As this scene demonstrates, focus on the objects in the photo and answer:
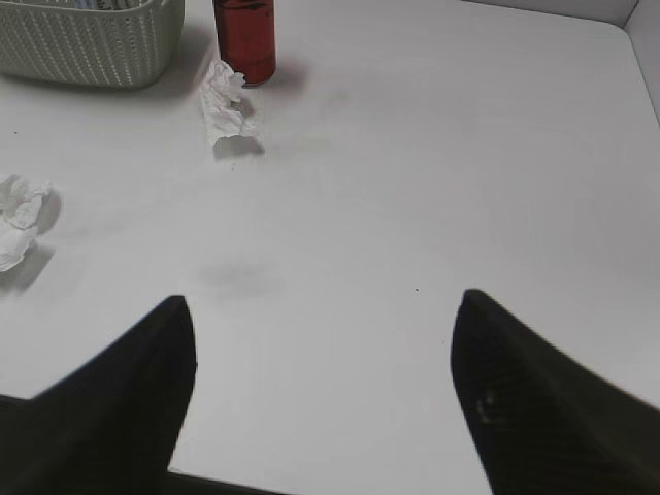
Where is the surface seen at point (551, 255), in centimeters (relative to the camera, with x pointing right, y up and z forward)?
(17.8, -2.2, 41.3)

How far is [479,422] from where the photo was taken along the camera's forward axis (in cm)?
10.7

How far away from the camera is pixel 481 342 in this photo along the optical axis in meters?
0.10

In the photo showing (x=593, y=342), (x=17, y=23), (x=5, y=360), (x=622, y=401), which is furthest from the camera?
(x=17, y=23)

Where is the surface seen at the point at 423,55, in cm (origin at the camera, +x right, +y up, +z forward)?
(10.1, 19.2, 56.2)

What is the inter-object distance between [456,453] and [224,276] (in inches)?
7.88

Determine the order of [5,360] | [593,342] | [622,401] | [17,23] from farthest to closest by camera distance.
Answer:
[17,23] > [593,342] > [5,360] > [622,401]

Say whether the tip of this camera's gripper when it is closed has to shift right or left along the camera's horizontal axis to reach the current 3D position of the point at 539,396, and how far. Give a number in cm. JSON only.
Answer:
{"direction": "right", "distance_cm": 3.4}

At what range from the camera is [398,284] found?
388mm

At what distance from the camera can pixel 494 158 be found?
18.68 inches

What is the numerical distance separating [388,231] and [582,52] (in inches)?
14.00

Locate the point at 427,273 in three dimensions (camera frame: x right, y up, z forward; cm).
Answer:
(7.4, -3.5, 39.5)

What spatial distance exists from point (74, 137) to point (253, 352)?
0.868 ft

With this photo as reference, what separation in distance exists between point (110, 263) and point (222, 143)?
0.483ft

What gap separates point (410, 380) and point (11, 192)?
326mm

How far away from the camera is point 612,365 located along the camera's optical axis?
1.179ft

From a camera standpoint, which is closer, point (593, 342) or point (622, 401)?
point (622, 401)

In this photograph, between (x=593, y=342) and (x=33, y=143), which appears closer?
(x=593, y=342)

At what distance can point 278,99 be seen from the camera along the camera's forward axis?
0.50 metres

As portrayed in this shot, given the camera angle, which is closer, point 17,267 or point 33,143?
point 17,267

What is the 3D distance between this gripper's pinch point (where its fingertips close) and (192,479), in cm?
23.3

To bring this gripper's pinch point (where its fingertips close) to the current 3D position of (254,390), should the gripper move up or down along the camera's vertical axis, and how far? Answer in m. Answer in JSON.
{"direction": "down", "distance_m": 0.081}

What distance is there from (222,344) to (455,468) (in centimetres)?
17.0

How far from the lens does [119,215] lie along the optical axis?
410mm

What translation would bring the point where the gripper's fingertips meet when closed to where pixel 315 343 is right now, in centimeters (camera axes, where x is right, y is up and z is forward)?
(-1.1, -5.5, 23.4)

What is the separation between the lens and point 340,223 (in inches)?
16.49

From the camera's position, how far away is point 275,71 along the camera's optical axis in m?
0.53
